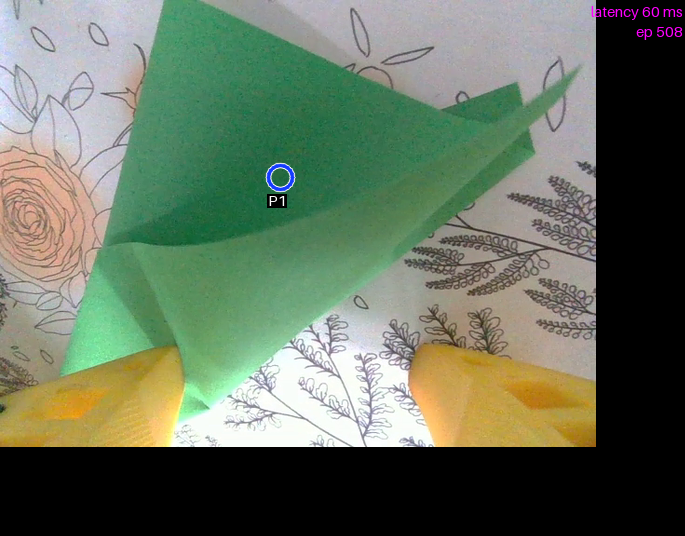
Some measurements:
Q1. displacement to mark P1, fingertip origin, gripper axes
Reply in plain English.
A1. To land the fingertips on mark P1, translate the gripper 0.6 cm to the left, 4.6 cm up and 0.9 cm forward.

